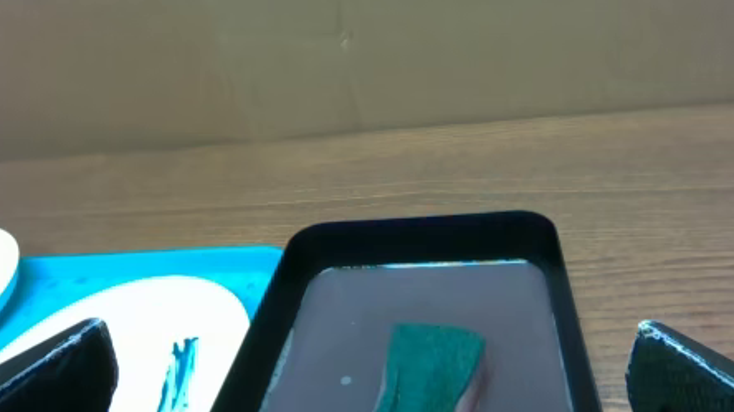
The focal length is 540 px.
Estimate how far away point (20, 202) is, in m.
0.650
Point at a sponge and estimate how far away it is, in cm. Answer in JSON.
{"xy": [424, 378], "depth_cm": 27.5}
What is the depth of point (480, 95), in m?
0.612
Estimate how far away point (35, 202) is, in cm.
64.3
